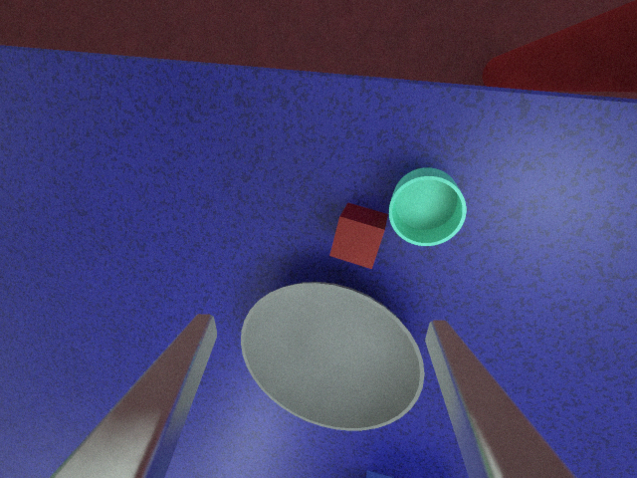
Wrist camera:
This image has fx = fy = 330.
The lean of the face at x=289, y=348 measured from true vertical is 64 deg.
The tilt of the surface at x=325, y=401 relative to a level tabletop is 46 deg.
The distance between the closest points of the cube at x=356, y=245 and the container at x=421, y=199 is 0.5 cm.
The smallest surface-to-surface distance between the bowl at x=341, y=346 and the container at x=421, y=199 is 4.8 cm.
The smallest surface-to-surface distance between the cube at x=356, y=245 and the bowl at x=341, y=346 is 1.9 cm.
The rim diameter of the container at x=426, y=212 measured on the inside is 4.1 cm.
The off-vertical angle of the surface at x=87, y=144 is 90 deg.
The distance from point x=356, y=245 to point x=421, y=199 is 5.3 cm.
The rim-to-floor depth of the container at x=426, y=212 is 2.1 cm.
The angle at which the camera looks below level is 62 deg.
